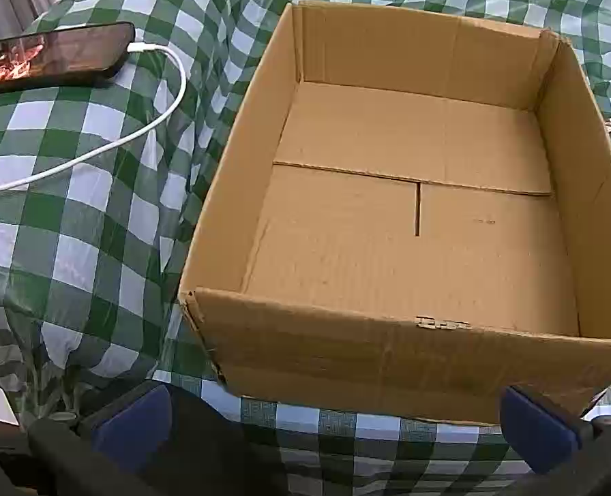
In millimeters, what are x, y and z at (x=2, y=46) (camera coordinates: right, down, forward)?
(-285, -188, 385)

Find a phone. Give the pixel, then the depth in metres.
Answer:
(47, 58), 0.367 metres

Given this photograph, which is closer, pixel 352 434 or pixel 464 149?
pixel 352 434

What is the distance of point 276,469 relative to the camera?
0.409 m

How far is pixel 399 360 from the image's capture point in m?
0.292

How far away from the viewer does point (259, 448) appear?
391 mm

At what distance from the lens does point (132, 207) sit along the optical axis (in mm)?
373

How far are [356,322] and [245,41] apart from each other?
1.631ft

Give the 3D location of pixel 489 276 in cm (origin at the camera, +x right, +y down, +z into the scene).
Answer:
(14.8, 2.3, 39.2)

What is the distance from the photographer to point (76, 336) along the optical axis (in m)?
0.303

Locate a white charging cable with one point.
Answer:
[81, 157]

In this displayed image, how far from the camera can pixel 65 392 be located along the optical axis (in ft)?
1.072

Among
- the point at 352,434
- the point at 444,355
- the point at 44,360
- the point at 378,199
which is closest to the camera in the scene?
the point at 444,355

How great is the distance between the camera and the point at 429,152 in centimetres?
47.8

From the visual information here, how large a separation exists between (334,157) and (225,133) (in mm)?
138

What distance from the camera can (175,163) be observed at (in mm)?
448

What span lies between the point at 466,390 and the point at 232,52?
1.618 feet

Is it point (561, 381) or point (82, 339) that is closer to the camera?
point (561, 381)

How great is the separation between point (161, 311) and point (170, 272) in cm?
3.8
